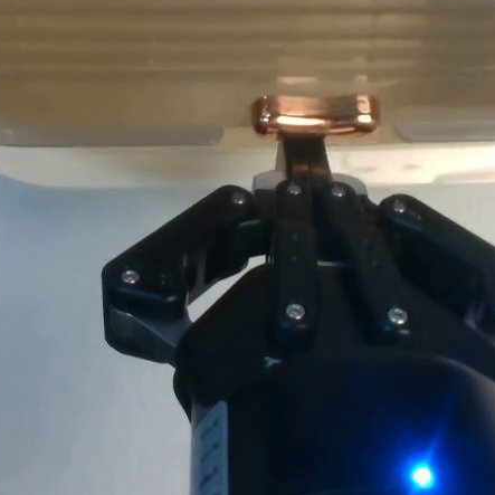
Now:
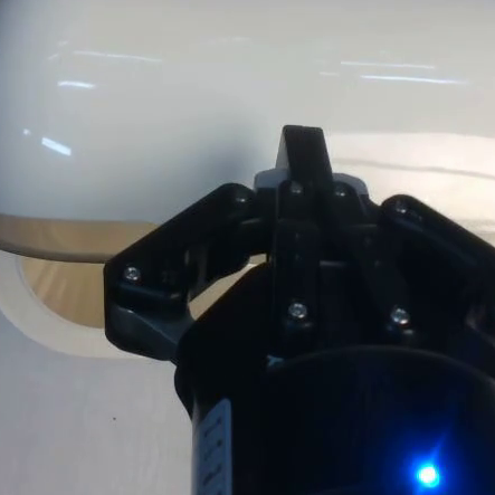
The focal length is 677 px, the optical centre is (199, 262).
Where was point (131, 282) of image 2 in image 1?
moved
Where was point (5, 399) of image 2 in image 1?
out of view
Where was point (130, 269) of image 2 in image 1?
moved
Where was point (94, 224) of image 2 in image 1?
out of view
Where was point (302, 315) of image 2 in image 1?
moved
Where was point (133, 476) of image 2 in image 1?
[152, 396]
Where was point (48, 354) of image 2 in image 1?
[40, 245]
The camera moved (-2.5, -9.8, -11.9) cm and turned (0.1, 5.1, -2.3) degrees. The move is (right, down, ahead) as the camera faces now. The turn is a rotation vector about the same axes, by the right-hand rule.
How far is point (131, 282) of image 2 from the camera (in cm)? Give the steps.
In image 1: it moved, so can't triangulate
Depth ≈ 15.6 cm
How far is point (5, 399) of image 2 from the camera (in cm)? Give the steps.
In image 1: out of view, so can't triangulate
Depth ≈ 60.6 cm
